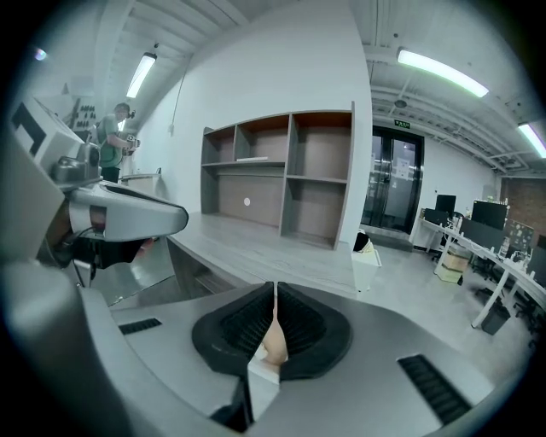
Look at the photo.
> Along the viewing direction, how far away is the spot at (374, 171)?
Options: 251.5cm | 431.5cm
251.5cm
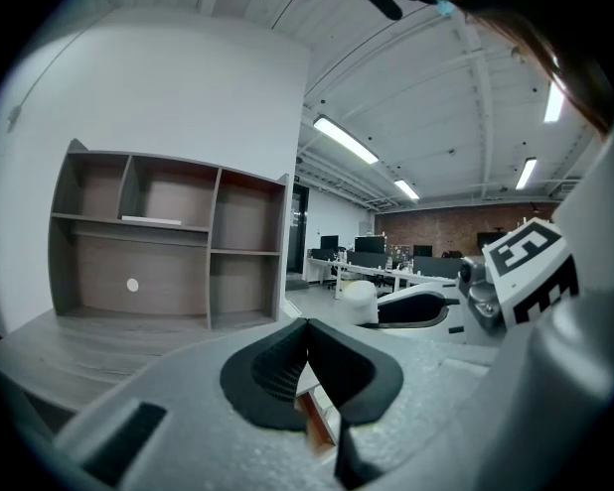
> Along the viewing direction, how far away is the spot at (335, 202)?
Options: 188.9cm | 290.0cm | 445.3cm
445.3cm
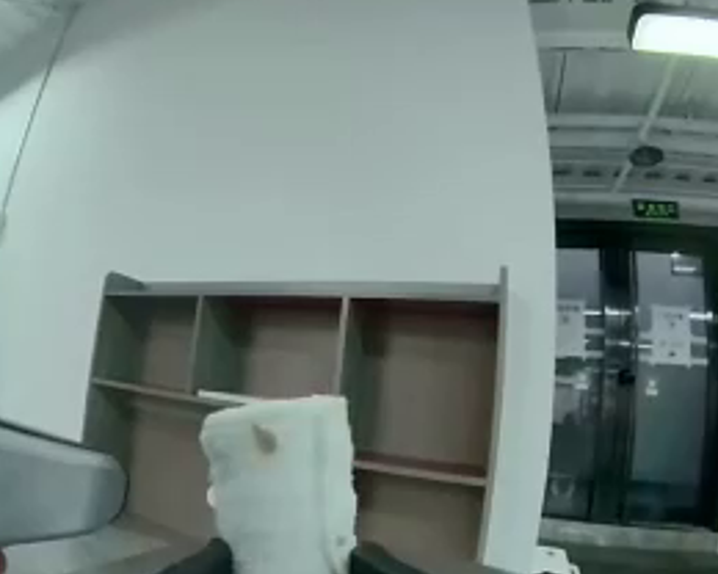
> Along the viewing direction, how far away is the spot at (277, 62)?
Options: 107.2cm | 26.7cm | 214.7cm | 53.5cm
107.2cm
